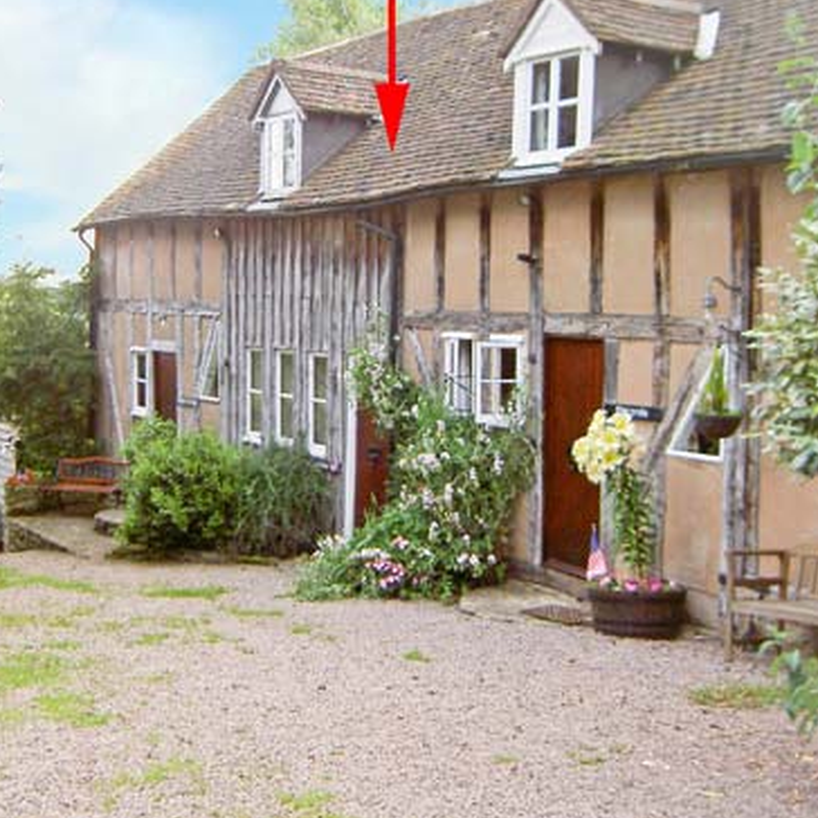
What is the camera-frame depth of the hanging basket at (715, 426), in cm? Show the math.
Edges: (694, 420), (742, 420)
Real size across the view ≈ 35.6 cm
Size in the image = 742 - 694 = 48 px
Focal length ≈ 1310 px
Distance from the camera = focal length · real size / size in the image = 1310 · 35.6 / 48 = 971.6 cm
